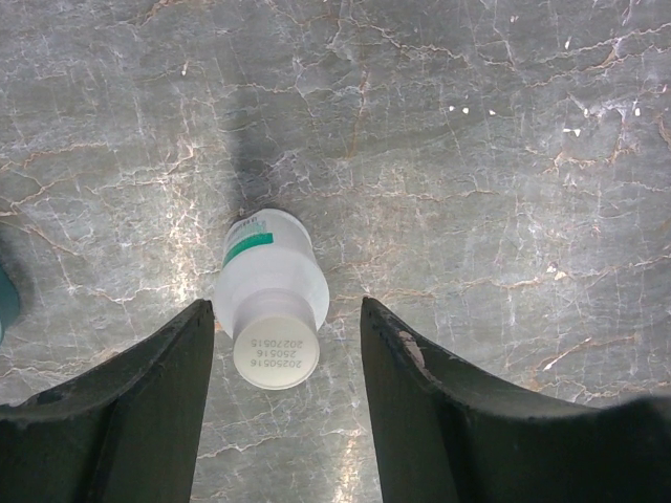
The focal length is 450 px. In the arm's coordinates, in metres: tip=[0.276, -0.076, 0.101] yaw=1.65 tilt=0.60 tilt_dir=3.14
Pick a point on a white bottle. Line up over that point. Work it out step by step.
White bottle: at (269, 293)
Spot straight below the gripper: (285, 309)
Offset right in the picture ~ -0.006 m
Offset up in the picture ~ 0.003 m
Picture right, in the arm's axes = (cos(yaw), sin(yaw)) = (cos(1.65), sin(1.65)) = (-0.079, 0.997)
Picture up, in the arm's axes = (-sin(yaw), cos(yaw)) = (-0.997, -0.079)
Move = offset right * picture right + offset up * picture up = -0.006 * (-0.079, 0.997) + 0.003 * (-0.997, -0.079) = (-0.003, -0.006) m
New position = tip + move = (0.276, -0.076) + (-0.003, -0.006) = (0.273, -0.082) m
Distance to move = sqrt((-0.003)**2 + (-0.006)**2) = 0.007 m
Lined up already (within 0.02 m)? 0.007 < 0.02, so yes
